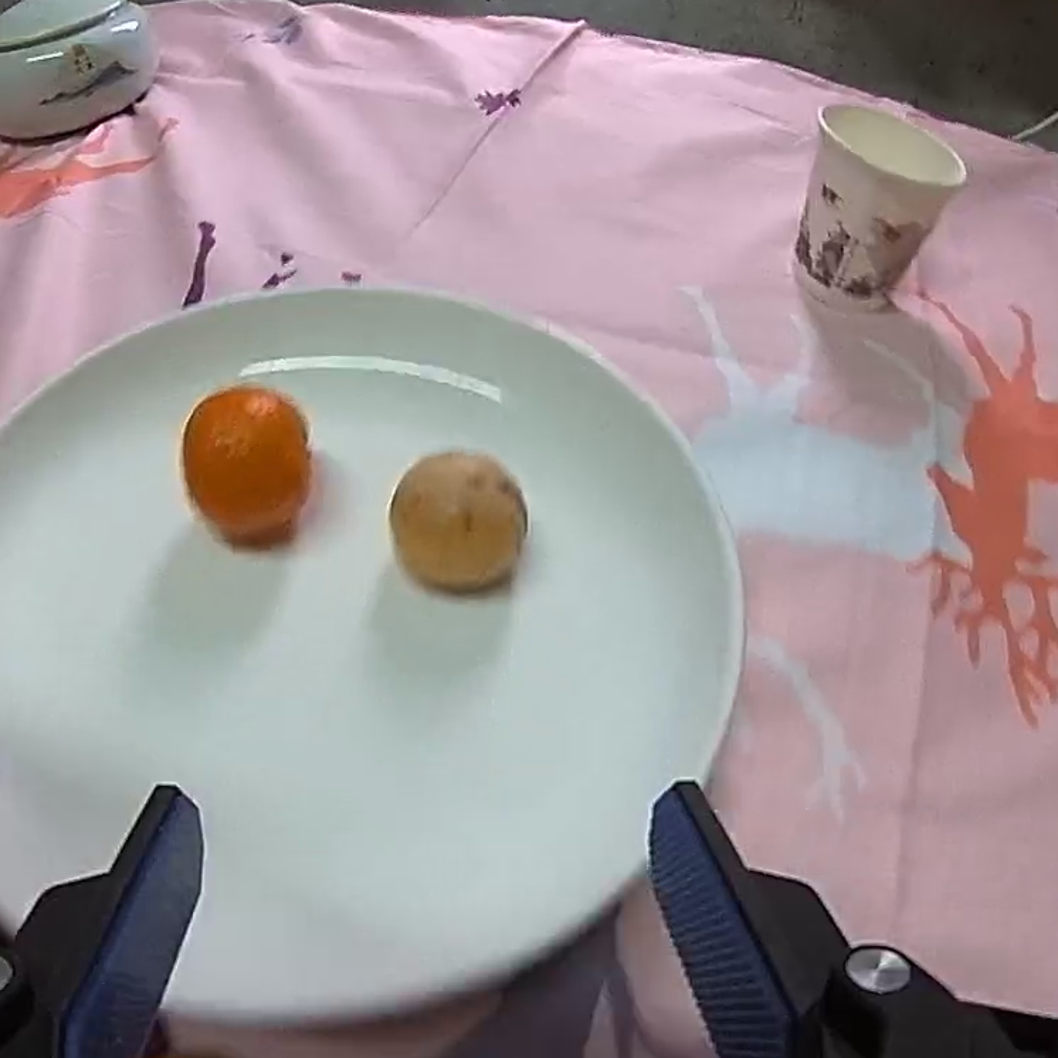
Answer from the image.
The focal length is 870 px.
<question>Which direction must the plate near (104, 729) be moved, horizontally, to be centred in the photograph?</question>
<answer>right</answer>
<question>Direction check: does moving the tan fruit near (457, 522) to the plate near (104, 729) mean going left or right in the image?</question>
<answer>left</answer>
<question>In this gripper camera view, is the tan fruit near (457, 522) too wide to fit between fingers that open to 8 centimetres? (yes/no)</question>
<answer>no</answer>
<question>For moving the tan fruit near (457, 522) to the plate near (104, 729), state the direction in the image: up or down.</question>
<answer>down</answer>
